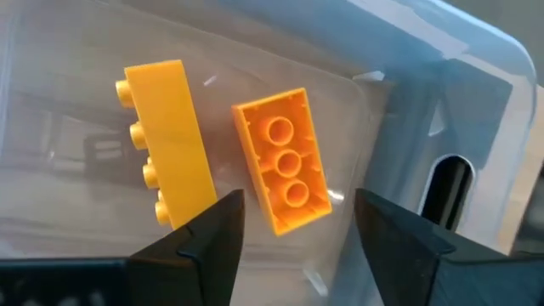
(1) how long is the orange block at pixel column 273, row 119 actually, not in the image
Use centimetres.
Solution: around 6.3 cm
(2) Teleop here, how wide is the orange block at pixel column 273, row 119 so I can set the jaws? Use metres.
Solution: around 0.034 m
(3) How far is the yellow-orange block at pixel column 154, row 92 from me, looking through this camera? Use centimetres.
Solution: around 9.6 cm
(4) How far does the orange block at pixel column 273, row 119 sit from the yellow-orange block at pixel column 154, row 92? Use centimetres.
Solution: around 4.9 cm
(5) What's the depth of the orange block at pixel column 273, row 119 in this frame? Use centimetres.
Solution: around 12.1 cm
